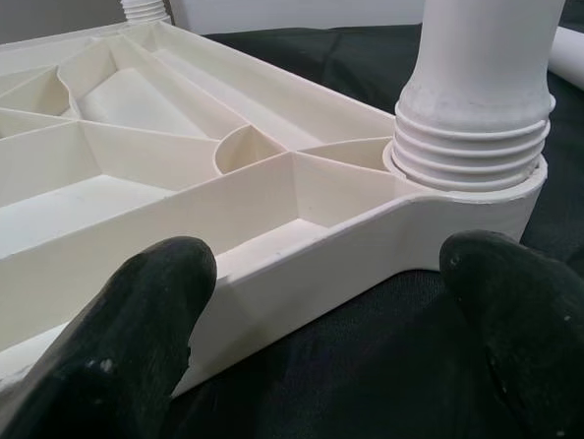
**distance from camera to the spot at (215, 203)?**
12.1 cm

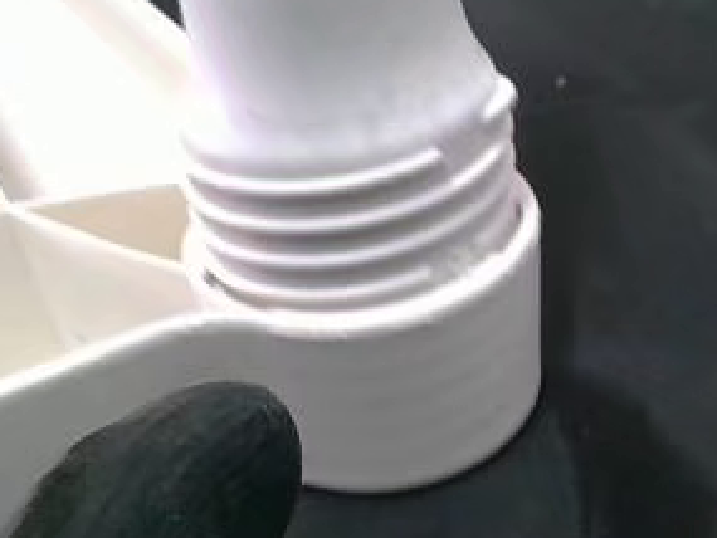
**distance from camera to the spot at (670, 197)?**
20.0 cm

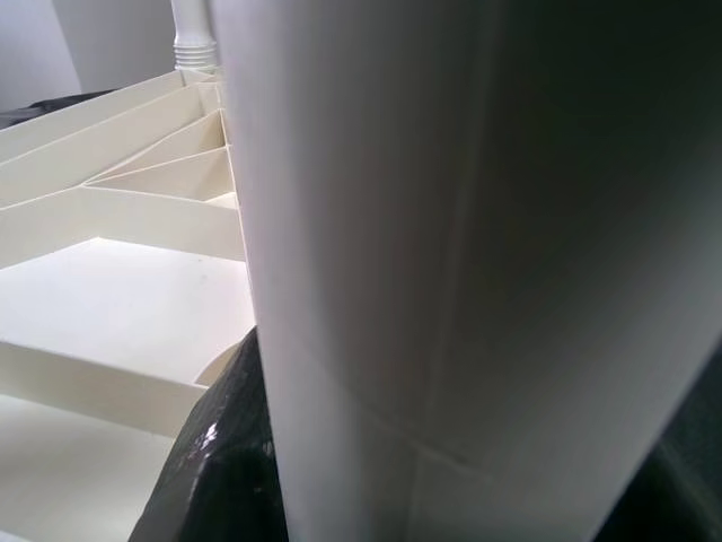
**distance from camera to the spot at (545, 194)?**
4.5 cm

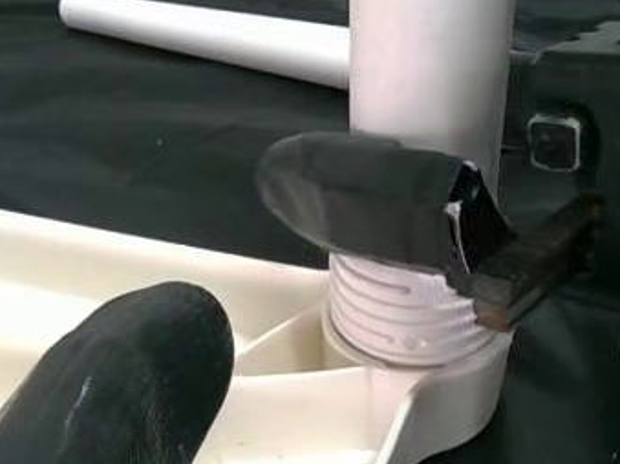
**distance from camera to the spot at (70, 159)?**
34.5 cm

